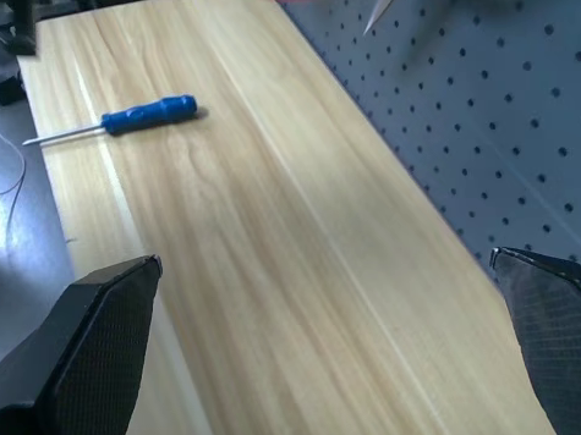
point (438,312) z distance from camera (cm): 35.7
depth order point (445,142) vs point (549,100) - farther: point (445,142)
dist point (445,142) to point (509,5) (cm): 11.4
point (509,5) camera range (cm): 28.0
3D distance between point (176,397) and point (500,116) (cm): 27.8
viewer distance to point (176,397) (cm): 30.9
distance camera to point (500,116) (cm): 31.4
